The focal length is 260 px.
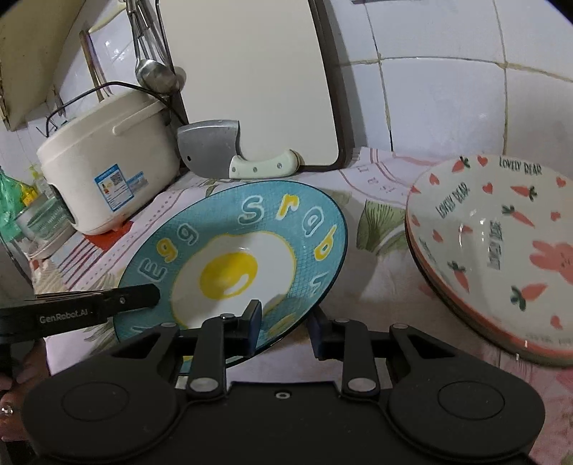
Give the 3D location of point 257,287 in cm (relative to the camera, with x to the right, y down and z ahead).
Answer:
(-1.6, 2.7, 18.0)

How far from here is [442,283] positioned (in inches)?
4.35

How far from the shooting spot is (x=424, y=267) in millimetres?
125

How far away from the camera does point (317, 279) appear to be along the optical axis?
157 millimetres

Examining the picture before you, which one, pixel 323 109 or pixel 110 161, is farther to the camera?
pixel 110 161

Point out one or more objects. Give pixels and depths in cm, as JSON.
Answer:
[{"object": "ladle", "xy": [154, 68], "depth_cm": 32.2}, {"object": "white rice cooker", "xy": [107, 165], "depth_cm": 33.8}, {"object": "cleaver", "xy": [229, 154], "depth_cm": 37.6}]

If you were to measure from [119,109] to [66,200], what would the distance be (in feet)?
0.567

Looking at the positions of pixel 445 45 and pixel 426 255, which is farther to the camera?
pixel 445 45

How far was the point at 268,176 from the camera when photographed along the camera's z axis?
13.34 inches

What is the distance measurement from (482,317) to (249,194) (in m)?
0.207

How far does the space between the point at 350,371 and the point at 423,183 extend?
0.548 ft

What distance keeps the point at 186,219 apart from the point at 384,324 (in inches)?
7.51

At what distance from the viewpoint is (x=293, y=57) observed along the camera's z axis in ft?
0.819

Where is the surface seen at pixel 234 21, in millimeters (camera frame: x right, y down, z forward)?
(-61, -293, 249)

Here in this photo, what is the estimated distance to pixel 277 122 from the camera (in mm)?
316

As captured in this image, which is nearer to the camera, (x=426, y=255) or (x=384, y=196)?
(x=426, y=255)

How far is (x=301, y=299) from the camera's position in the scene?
15.4cm

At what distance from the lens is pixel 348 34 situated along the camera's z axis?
23.1 centimetres
